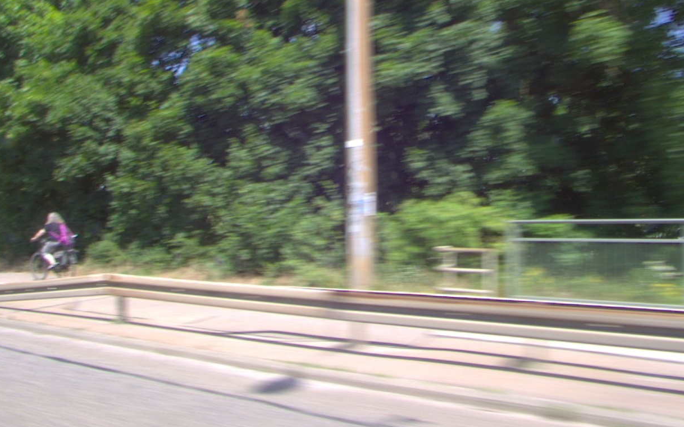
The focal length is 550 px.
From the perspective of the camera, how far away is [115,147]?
15.0 m

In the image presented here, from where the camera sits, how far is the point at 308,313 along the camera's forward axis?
6.25 m

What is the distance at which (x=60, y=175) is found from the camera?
14.9m

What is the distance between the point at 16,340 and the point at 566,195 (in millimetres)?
13389

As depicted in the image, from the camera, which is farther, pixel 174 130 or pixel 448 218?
pixel 174 130

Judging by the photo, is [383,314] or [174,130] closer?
[383,314]

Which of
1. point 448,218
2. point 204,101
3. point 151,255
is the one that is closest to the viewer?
point 448,218

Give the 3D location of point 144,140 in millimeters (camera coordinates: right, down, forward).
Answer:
(-4882, -1725, 13670)

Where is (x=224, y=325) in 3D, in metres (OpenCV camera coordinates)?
(-1.70, 1.56, 8.00)

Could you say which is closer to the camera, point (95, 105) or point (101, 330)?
point (101, 330)

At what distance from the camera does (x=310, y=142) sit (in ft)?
42.1

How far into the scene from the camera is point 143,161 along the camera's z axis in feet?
46.4

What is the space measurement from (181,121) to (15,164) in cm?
611

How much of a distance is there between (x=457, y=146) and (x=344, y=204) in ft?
8.84

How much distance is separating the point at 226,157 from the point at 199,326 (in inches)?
266

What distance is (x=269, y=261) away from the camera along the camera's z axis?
39.6 ft

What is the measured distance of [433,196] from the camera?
12043mm

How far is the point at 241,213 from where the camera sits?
12061 mm

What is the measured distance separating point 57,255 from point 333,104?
775 centimetres

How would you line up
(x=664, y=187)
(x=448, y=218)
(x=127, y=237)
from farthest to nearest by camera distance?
(x=127, y=237) → (x=664, y=187) → (x=448, y=218)

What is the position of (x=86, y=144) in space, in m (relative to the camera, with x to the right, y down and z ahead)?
(-6.71, -1.74, 14.59)

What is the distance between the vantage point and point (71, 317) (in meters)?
8.89

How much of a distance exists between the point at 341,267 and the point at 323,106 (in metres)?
3.68
